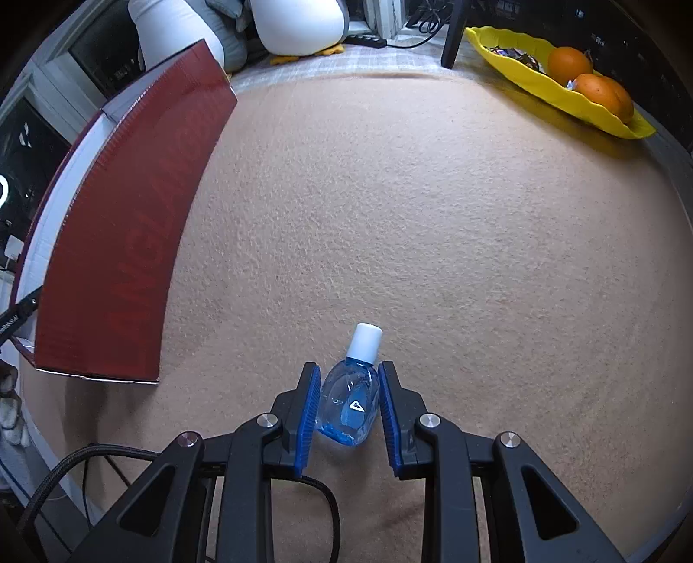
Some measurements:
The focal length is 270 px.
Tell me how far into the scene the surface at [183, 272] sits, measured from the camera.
Roughly 0.176 meters.
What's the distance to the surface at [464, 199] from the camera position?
Roughly 0.161 meters.
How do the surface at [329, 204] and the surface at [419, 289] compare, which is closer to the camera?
The surface at [419, 289].
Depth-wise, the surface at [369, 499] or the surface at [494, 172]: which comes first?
The surface at [369, 499].
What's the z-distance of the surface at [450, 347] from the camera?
Roughly 0.138 meters.
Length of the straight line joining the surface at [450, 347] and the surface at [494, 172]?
Roughly 0.138 meters.
